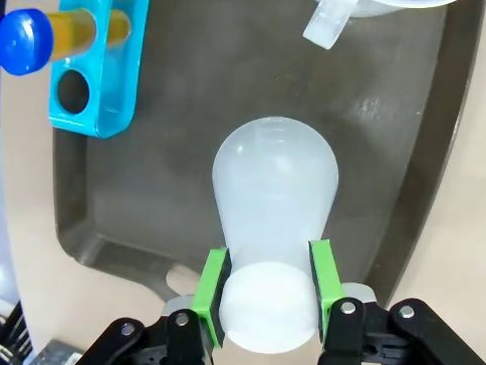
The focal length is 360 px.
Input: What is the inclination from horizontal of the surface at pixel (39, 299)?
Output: 0°
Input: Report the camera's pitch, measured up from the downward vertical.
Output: 23°
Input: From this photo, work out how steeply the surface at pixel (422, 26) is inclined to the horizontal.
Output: 1°
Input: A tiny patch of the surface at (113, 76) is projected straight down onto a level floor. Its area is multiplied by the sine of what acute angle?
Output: 7°
